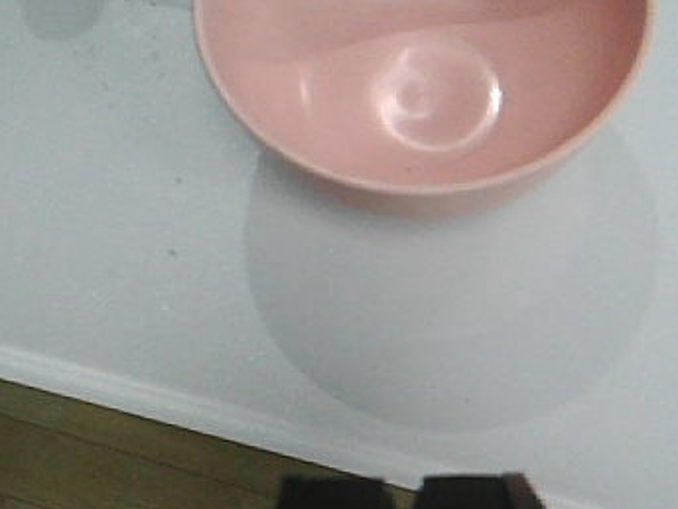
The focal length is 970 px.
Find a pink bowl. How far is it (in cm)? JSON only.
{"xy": [424, 4], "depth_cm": 35.2}
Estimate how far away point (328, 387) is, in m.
0.30
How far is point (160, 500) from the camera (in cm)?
106.8
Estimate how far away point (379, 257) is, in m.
0.32
